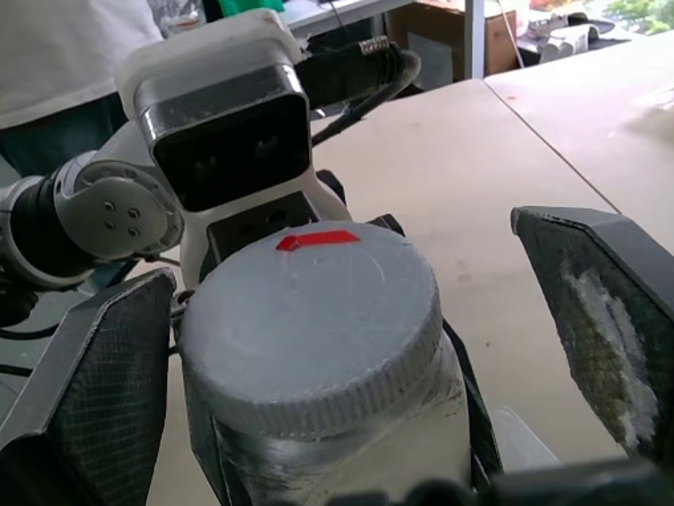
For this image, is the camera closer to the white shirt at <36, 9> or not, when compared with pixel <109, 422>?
nope

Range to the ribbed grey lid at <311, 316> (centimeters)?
8.7

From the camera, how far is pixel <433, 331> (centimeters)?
8.4

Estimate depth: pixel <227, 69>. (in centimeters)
12.7

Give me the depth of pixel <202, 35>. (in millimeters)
126

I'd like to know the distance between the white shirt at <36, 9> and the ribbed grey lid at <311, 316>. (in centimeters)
107.3

